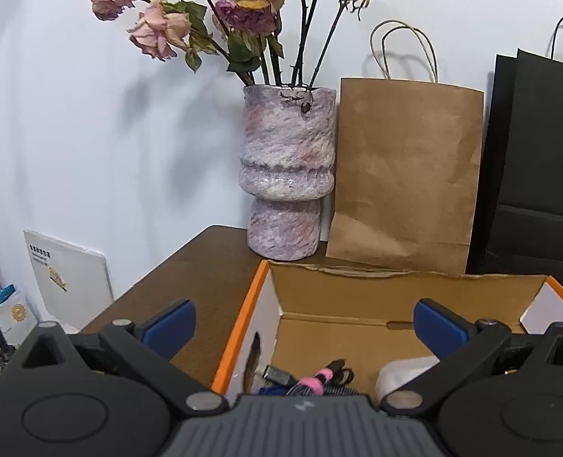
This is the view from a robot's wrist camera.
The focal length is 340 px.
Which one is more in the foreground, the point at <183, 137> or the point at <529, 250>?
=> point at <529, 250>
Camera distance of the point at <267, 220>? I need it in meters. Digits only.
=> 0.485
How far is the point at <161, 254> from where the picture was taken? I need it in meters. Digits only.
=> 0.734
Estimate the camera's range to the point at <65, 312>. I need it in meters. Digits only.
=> 0.982
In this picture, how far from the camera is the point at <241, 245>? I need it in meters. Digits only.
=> 0.548
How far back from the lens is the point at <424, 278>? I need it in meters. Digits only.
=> 0.335
